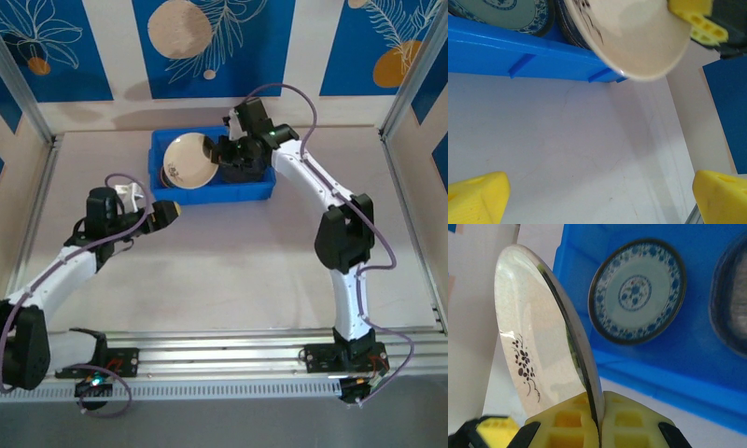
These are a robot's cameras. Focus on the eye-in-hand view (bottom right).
[request] Calculate the end-effector-frame translation, excluding approach, that aligns the gripper with the blue-patterned plate at (x=636, y=298).
[reply] right 2.2 inches / up 0.1 inches
[request] Which side of the fingers is the cream plate at (x=537, y=340) on, and how far over?
[reply] left 2.1 inches
[request] Along the approach axis, how far is the cream plate at (x=537, y=340) ahead of the jaws?
[reply] approximately 2.8 inches
[request] find the forward offset of the blue-patterned plate at (x=636, y=298) from the fingertips along the gripper's pointing direction
[reply] approximately 7.6 inches
